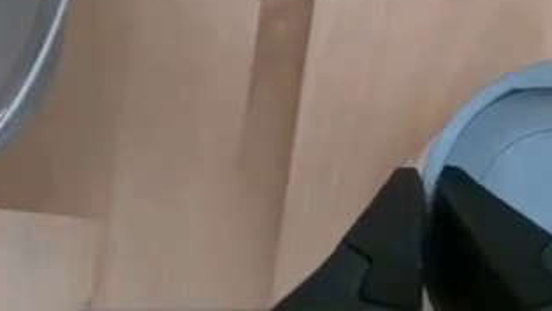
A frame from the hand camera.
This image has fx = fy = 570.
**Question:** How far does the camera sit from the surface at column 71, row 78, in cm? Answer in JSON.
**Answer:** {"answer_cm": 22.1}

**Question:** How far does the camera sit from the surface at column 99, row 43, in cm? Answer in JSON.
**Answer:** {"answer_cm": 21.8}

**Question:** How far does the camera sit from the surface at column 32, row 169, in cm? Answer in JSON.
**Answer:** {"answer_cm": 22.5}

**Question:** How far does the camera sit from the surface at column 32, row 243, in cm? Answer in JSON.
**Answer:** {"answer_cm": 22.7}

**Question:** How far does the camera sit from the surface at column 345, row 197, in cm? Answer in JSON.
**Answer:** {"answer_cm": 16.8}

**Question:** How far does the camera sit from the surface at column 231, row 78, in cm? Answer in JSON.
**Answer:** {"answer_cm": 21.5}

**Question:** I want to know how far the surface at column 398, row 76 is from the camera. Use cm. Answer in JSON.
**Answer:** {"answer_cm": 16.4}

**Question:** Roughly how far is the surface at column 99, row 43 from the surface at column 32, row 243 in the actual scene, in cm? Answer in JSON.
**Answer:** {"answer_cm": 7.7}

